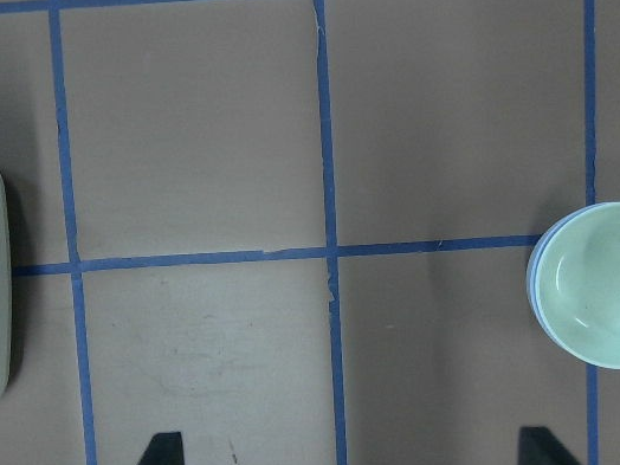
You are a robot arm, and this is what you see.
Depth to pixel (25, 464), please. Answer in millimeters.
519 mm

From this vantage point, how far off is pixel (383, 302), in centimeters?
51 cm

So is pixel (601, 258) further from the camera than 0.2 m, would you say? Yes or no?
yes

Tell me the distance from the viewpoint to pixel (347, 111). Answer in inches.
20 in

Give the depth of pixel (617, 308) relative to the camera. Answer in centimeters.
50 cm

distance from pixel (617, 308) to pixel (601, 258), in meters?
0.05 m

